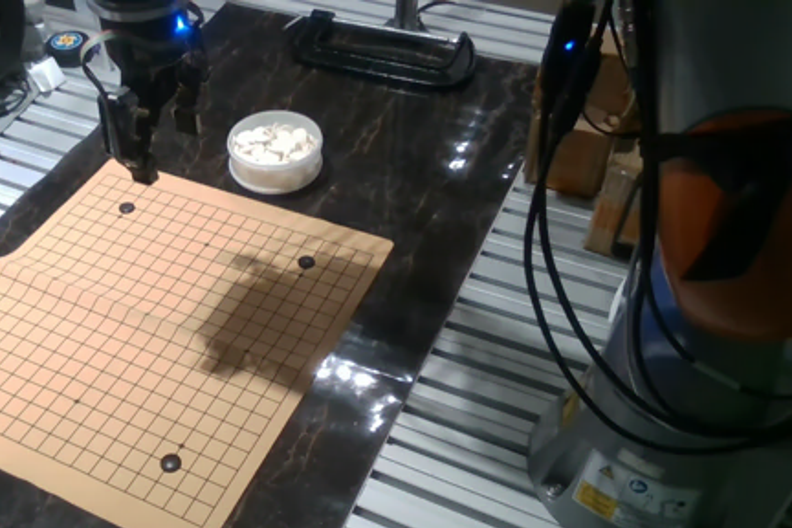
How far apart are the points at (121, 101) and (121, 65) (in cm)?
3.5
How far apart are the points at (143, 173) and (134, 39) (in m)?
0.132
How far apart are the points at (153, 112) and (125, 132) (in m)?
0.037
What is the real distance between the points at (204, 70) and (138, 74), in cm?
11.1
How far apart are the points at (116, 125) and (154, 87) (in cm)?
5.3
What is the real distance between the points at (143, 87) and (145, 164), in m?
0.074
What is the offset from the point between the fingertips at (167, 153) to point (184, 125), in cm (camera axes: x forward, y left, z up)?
2.2, -1.4, 3.3
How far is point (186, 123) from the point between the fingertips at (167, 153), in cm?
4.2
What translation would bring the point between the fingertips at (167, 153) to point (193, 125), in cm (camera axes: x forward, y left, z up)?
1.6, -2.4, 3.1
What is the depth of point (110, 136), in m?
0.756
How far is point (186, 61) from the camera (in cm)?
82.3
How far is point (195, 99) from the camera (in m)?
0.836
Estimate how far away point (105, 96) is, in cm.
72.6
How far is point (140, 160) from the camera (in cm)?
78.5
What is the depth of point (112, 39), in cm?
71.7
